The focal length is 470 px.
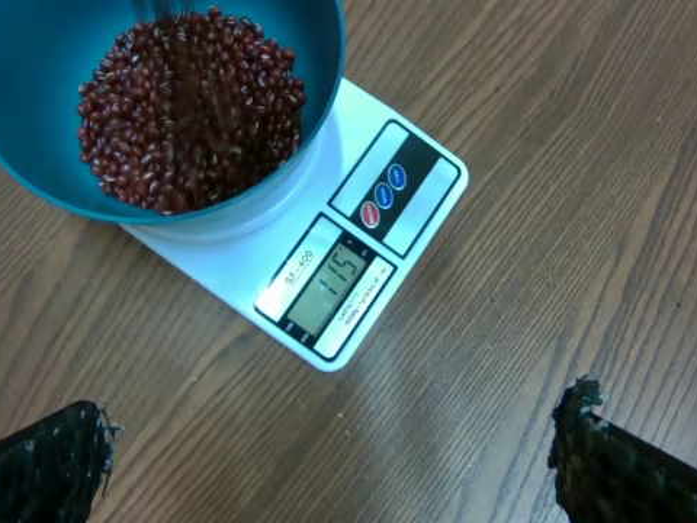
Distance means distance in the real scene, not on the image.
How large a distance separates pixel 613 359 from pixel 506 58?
0.208 meters

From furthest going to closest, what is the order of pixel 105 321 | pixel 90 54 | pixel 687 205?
pixel 687 205
pixel 105 321
pixel 90 54

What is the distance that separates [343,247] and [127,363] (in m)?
0.144

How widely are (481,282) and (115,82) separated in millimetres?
239

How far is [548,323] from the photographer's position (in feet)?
0.953

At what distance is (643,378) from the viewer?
28.7cm

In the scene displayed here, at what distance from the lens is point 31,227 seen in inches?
11.26

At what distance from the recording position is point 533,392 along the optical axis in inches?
11.11

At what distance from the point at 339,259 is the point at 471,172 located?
107 mm

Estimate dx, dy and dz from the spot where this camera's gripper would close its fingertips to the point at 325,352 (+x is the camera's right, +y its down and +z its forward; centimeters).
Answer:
(-0.9, 1.7, 16.9)

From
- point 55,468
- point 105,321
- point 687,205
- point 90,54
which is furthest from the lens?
point 687,205

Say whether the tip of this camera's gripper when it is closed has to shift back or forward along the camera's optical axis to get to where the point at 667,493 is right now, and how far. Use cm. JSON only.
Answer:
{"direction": "back", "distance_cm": 2.8}

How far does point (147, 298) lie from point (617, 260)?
0.293 meters

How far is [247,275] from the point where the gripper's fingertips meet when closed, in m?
0.179

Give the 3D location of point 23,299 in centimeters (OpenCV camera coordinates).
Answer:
(-19.6, 2.3, 27.7)

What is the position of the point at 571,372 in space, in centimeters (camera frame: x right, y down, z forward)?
(13.4, 6.7, 28.6)

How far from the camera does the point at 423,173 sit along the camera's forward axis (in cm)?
28.6

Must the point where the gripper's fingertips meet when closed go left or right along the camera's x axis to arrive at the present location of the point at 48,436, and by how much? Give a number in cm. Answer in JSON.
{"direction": "left", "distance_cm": 4.7}

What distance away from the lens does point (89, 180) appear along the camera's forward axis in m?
0.237

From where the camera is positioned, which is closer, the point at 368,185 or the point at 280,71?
the point at 280,71

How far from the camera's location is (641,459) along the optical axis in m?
0.073

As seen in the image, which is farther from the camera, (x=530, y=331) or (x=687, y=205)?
(x=687, y=205)

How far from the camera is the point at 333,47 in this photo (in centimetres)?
21.8

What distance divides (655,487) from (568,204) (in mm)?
265

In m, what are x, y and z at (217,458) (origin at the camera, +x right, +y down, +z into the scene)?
(-0.075, 0.112, 0.266)

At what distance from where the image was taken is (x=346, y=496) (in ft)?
0.872
